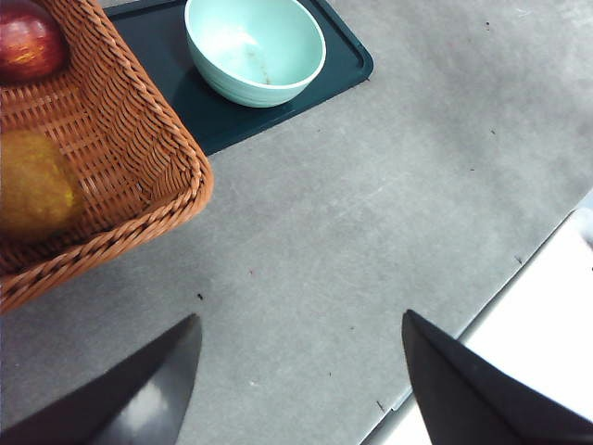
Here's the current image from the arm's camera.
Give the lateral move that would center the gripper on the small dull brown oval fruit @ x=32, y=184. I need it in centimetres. 15.7 left
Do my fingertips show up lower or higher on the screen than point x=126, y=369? Higher.
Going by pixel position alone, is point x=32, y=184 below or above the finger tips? Above.
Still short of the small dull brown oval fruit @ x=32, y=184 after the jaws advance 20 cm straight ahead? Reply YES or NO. NO.
